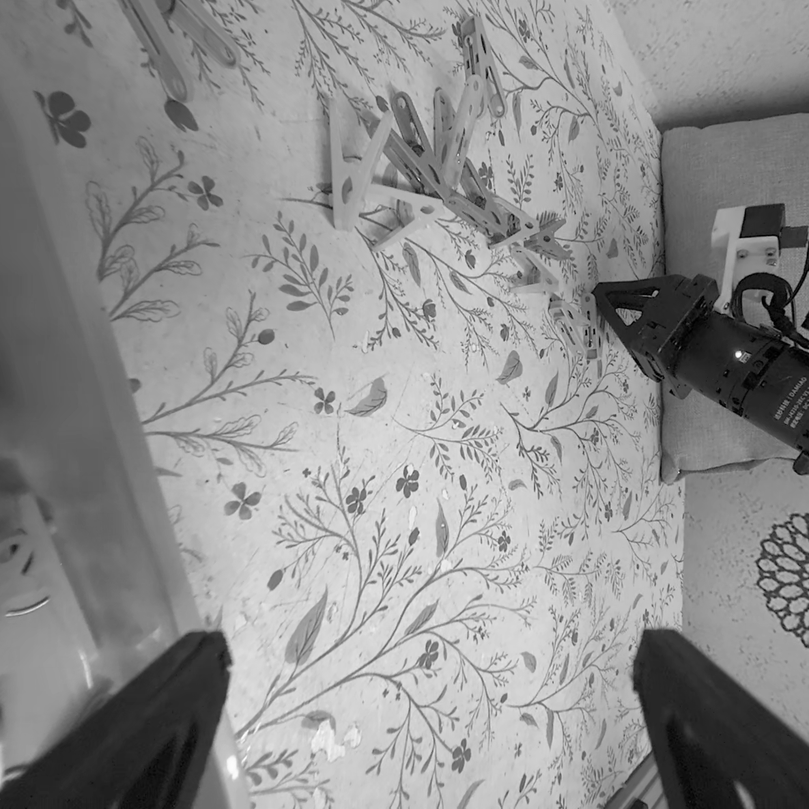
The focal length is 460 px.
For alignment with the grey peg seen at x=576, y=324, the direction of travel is right.
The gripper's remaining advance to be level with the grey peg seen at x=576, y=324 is 13.0 inches.
